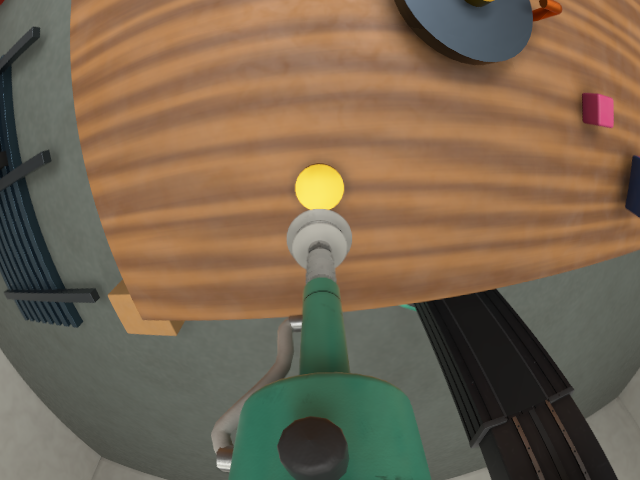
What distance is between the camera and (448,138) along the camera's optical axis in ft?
0.982

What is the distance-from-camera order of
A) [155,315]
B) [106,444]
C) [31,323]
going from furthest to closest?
[106,444], [31,323], [155,315]

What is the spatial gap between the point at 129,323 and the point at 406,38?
5.211ft

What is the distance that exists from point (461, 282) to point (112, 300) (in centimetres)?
149.0

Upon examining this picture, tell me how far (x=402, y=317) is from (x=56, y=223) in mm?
2148

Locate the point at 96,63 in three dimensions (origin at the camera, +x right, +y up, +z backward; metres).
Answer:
(-0.309, 0.244, -0.243)

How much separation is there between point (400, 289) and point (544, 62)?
40.2cm

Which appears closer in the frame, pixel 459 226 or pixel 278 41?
pixel 278 41

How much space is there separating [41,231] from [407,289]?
2143mm

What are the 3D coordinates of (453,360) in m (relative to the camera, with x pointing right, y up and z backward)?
(0.342, -0.309, -0.615)

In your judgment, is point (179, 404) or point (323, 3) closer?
point (323, 3)

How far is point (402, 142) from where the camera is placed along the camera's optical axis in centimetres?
30.3

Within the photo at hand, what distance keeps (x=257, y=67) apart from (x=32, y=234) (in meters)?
1.990

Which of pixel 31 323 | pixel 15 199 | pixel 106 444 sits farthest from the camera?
pixel 106 444

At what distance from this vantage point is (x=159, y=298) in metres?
0.397

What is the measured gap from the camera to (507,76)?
0.260 meters

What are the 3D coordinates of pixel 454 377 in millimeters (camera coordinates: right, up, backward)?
(346, -354, -603)

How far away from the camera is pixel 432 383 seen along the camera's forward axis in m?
1.696

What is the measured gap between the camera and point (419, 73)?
0.880 ft

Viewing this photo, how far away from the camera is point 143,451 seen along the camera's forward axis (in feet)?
8.417

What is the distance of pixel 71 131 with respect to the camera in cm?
97.2

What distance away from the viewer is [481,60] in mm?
224

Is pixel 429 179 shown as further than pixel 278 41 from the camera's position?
Yes
